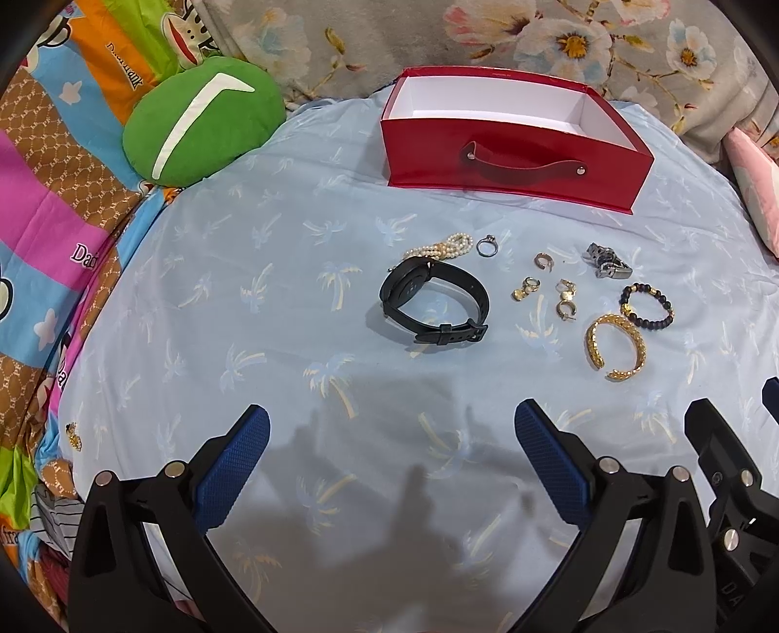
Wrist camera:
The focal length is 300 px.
1. What is the 3D position of the gold cuff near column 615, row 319 relative to the camera, given as x, y, z in inches with axes x forward, y left, z up?
[8.2, -7.8, -0.1]
2. Relative to the camera, where is the black smartwatch? Axes are x forward, y left, z up; units are inches.
[8.7, -0.7, 1.2]
